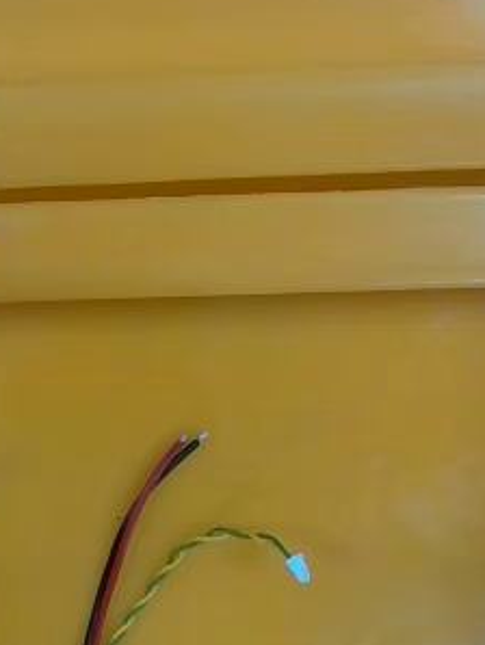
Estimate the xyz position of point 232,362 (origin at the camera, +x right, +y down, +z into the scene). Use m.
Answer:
(-0.003, 0.010, 0.201)

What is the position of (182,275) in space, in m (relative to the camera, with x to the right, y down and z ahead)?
(-0.009, -0.007, 0.130)

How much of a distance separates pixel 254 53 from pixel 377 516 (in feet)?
0.365

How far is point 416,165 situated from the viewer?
13.3 centimetres

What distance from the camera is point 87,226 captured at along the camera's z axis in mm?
127

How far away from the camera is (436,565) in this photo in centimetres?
21.7

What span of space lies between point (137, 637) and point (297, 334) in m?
0.087

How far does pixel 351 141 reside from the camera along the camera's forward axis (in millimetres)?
132

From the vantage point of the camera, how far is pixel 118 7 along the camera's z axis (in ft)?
0.605

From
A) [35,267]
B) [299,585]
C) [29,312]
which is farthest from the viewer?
[299,585]

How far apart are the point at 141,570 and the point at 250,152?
0.119 meters

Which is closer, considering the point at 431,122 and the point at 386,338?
the point at 431,122

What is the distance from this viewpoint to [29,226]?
0.415ft

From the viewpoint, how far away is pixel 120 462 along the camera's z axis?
0.202 meters

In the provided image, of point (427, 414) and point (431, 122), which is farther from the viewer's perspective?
point (427, 414)

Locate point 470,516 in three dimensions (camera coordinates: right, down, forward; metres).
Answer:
(0.056, 0.048, 0.215)

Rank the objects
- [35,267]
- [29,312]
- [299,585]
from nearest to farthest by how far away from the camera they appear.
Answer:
[35,267]
[29,312]
[299,585]

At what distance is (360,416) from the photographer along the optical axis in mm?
207

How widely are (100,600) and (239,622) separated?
0.036 metres

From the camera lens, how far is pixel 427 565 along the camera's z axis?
0.216 meters

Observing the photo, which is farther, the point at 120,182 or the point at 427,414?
the point at 427,414

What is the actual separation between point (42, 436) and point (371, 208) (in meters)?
0.104

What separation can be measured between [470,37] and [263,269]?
3.65 inches
